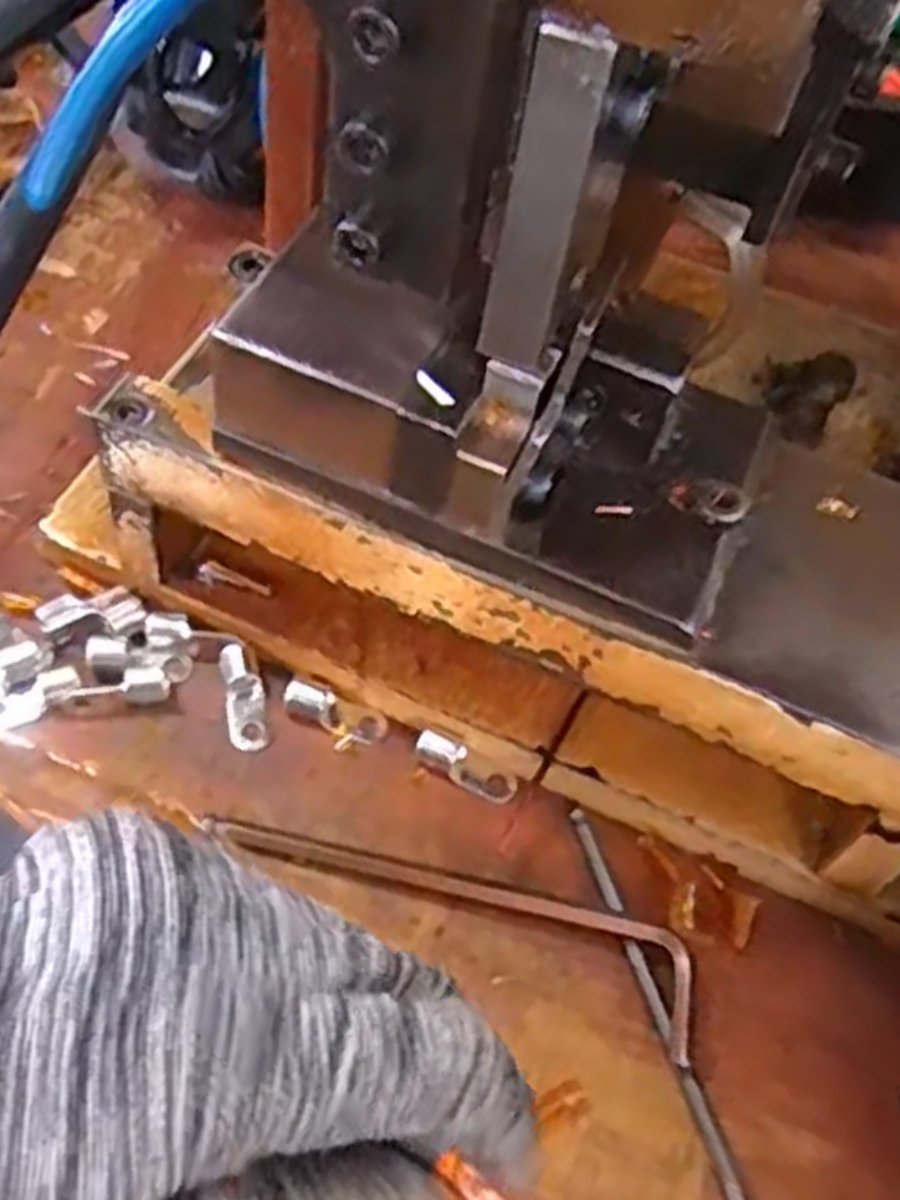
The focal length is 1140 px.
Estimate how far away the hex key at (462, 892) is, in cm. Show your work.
Edges: (204, 821), (691, 1063)
Physical size: about 14.9 cm
Size in pixels = sqrt((691 - 204)^2 + (1063 - 821)^2) = 544 px
Distance from the camera = focal length * physical size / size in pixels = 1140 * 14.9 / 544 = 31.2 cm
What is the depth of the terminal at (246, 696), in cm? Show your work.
Edges: (237, 641), (251, 752)
Physical size: about 3.4 cm
Size in pixels = sqrt((251 - 237)^2 + (752 - 641)^2) = 112 px
Distance from the camera = focal length * physical size / size in pixels = 1140 * 3.4 / 112 = 34.6 cm
